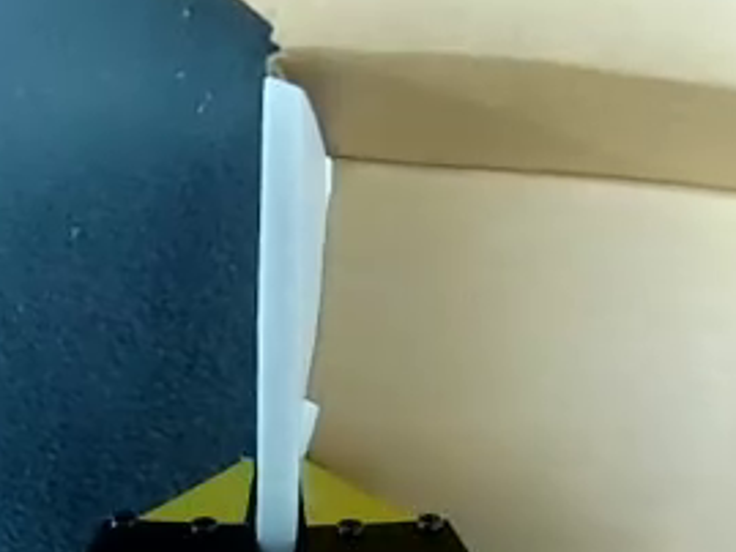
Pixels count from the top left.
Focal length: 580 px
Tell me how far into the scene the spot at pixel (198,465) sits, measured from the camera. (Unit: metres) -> 0.111
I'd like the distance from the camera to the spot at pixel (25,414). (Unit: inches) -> 4.7
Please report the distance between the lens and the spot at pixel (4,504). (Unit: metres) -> 0.119
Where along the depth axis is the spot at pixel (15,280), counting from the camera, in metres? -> 0.125
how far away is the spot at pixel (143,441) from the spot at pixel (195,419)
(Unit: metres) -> 0.014
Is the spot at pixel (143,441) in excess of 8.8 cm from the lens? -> yes
